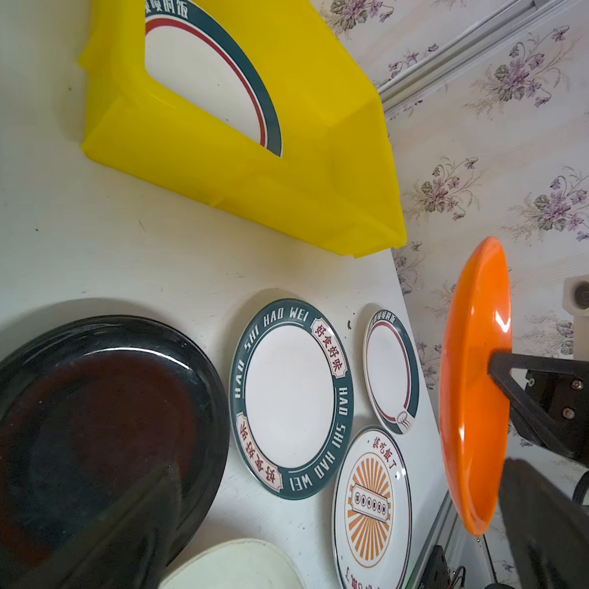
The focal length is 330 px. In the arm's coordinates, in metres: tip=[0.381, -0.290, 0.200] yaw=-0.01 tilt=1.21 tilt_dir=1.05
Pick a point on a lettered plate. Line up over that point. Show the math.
Lettered plate: pixel (291, 377)
Going straight down, the gripper lands at: (85, 483)
Gap right in the image ≈ 0.159 m
Gap up in the image ≈ 0.091 m
Image right, in the arm's axes = (cos(yaw), sin(yaw)) = (cos(-0.01), sin(-0.01)) = (1.000, -0.010)
Image up, in the arm's axes = (-sin(yaw), cos(yaw)) = (0.010, 1.000)
Move = gap right * image right + gap up * image up = 0.159 * (1.000, -0.010) + 0.091 * (0.010, 1.000) = (0.160, 0.089) m
Goal = tip + move = (0.381, -0.290) + (0.160, 0.089) = (0.541, -0.201) m
Distance to move = sqrt(0.160^2 + 0.089^2) = 0.183 m
Lined up to begin with (within 0.02 m)? 0.183 >= 0.02, so no
